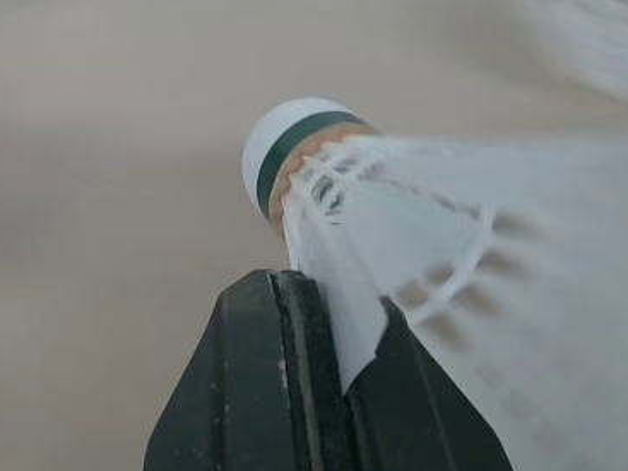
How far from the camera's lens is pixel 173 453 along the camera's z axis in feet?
0.199

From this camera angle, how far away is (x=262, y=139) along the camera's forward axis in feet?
0.398

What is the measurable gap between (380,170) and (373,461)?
6.2 centimetres

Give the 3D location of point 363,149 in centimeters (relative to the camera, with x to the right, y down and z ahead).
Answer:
(0.8, -1.5, 11.6)

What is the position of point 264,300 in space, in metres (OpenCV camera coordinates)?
(-0.006, 0.007, 0.075)

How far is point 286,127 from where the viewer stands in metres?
0.121

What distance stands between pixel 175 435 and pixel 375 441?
0.061ft

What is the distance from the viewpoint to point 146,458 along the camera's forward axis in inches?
2.40

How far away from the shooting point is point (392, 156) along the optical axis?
0.116 meters

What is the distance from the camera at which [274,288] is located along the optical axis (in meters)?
0.079

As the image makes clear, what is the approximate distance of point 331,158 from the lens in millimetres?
116

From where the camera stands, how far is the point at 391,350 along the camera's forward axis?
7.1 cm

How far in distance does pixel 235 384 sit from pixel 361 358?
1.4cm

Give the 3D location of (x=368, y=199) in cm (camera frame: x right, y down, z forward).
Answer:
(0.9, -0.6, 11.1)

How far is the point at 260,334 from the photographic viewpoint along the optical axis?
7.0 centimetres
